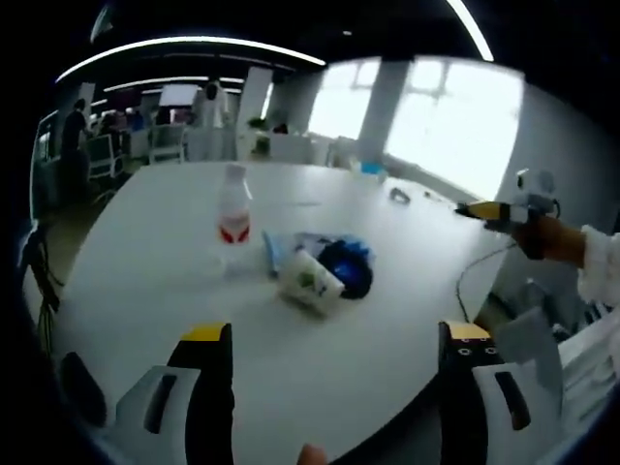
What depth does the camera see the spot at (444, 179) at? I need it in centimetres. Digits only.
216.4
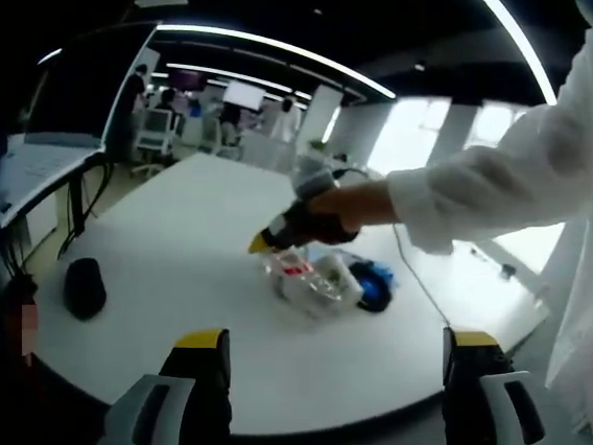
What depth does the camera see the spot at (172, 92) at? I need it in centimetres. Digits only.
257.9
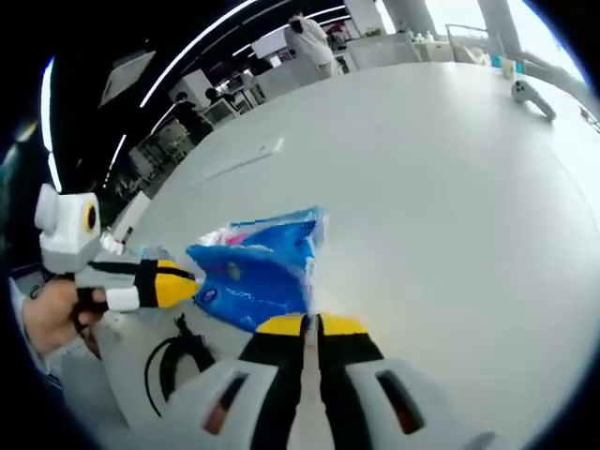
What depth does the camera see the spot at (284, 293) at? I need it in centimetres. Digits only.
13.3
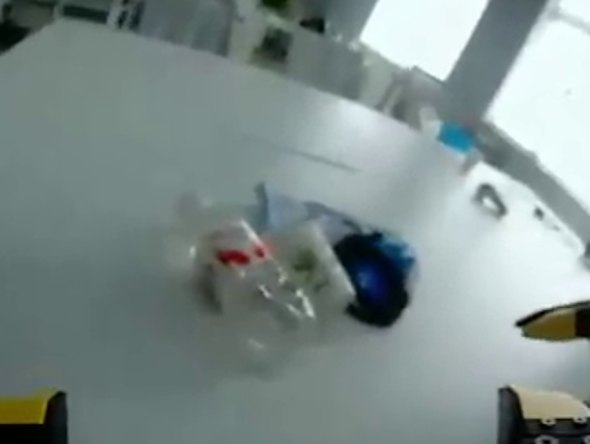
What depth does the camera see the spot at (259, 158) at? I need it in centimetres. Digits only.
60.3
